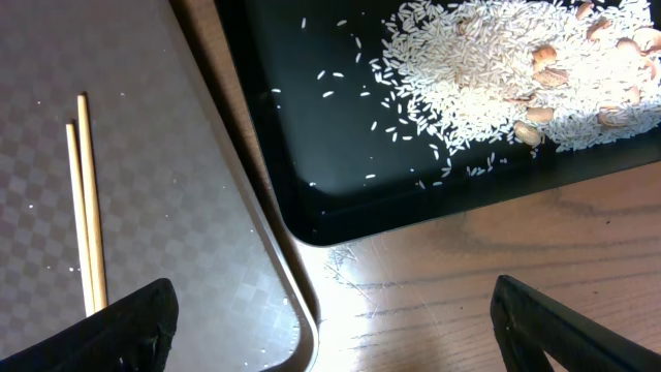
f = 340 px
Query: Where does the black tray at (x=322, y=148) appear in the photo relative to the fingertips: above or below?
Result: The black tray at (x=322, y=148) appears above the fingertips in the photo.
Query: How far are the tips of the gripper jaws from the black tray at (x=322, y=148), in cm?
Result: It's 15.3 cm.
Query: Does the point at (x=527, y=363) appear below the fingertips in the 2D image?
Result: Yes.
